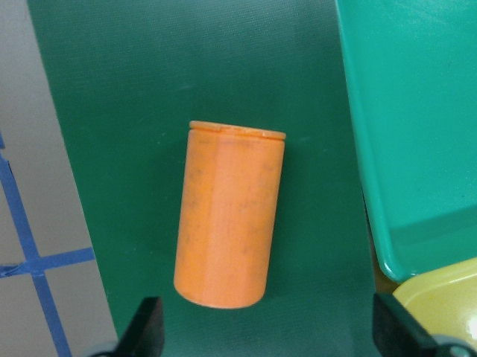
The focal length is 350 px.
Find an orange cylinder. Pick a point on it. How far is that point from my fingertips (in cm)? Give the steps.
Where the fingertips would meet: at (265, 303), depth: about 16.0 cm
Orange cylinder: at (234, 161), depth: about 14.6 cm
Ahead = object depth - fingertip depth = 14.6 - 16.0 = -1.4 cm
Right of the fingertips: about -1.4 cm
Down from the fingertips: about -6.5 cm
Total distance = sqrt(ahead^2 + right^2 + down^2) = sqrt((-1.4)^2 + (-1.4)^2 + (-6.5)^2) = 6.8 cm
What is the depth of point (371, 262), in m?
0.19
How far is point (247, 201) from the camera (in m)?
0.15
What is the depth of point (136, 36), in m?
0.17
